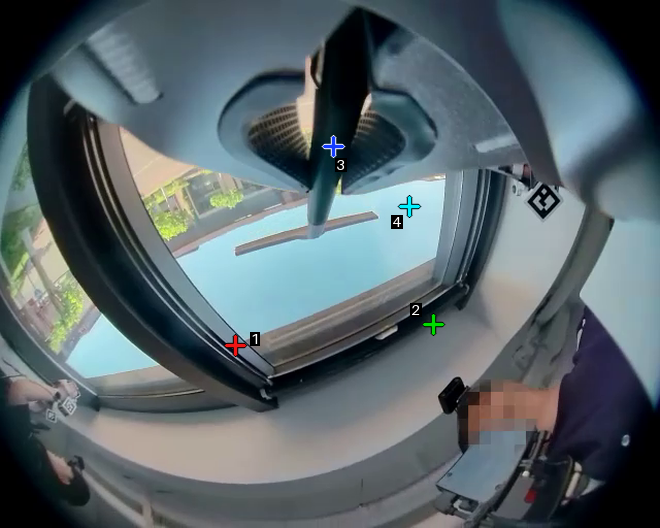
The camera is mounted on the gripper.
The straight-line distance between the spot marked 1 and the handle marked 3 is 40.3 centimeters.
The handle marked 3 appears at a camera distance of 7.7 centimeters.
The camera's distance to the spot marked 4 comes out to 40.5 centimeters.
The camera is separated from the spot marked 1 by 30.7 centimeters.
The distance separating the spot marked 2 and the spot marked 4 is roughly 47.7 centimeters.
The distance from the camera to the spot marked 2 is 54.9 centimeters.
